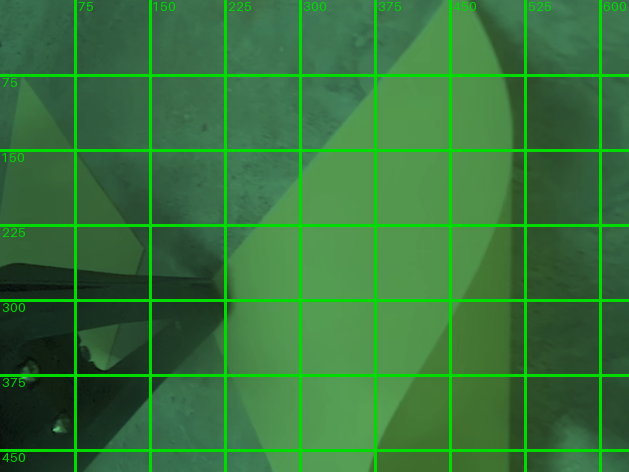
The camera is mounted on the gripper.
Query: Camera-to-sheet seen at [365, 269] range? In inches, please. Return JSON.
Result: {"answer_in": 6.1}
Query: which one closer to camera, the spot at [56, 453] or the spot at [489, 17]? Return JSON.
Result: {"answer": "spot at [489, 17]"}
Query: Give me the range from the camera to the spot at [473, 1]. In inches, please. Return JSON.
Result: {"answer_in": 5.1}
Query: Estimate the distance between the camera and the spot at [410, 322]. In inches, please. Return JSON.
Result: {"answer_in": 5.7}
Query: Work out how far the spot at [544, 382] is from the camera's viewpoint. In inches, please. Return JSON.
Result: {"answer_in": 4.8}
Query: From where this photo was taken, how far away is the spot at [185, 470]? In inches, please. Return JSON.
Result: {"answer_in": 9.2}
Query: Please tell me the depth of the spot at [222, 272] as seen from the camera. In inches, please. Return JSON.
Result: {"answer_in": 8.0}
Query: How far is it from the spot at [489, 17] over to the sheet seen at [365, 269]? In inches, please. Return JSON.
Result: {"answer_in": 2.9}
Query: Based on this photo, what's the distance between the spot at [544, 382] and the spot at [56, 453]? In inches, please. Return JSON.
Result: {"answer_in": 6.8}
